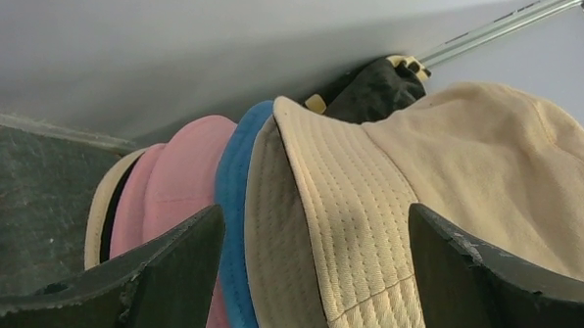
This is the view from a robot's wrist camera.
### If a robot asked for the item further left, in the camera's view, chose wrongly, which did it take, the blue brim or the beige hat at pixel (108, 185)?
the blue brim

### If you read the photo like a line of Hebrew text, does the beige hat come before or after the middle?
after

